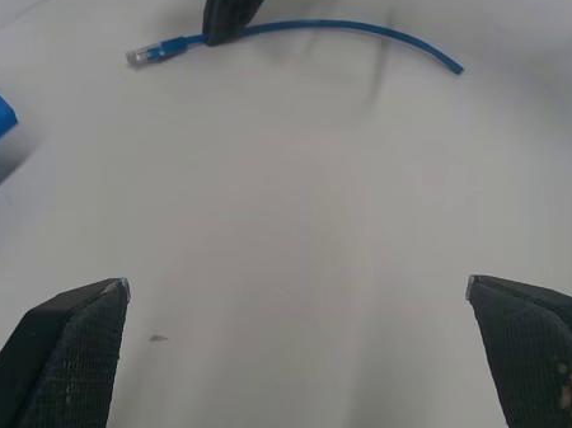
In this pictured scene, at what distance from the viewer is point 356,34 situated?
362 millimetres

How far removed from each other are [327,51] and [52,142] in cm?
18.5

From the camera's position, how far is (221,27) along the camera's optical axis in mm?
326

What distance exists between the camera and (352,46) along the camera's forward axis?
0.350m

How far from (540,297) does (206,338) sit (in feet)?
0.406

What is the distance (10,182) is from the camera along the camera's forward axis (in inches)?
9.14

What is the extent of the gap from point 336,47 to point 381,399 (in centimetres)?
25.1

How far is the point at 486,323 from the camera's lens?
9.9cm

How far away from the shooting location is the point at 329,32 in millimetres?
361

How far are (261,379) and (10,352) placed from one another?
4.48 inches

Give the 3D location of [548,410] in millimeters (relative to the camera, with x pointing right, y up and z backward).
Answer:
(40, -30, -75)

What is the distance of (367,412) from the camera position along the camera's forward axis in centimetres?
16.3

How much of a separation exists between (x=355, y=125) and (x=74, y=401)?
0.241 meters

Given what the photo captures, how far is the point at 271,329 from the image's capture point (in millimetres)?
184

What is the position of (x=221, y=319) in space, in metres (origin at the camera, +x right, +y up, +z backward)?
(-0.024, -0.040, -0.186)

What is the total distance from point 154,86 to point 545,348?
26.9cm

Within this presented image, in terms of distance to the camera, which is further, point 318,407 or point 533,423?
point 318,407

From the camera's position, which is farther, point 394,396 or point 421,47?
point 421,47

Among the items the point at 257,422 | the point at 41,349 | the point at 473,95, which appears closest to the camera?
the point at 41,349

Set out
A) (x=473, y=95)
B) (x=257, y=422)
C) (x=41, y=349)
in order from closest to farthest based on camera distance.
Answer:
1. (x=41, y=349)
2. (x=257, y=422)
3. (x=473, y=95)

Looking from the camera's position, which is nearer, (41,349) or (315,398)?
(41,349)

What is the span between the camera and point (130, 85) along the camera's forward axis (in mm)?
298

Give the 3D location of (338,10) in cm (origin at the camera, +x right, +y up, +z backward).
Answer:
(3.9, 15.1, -38.6)
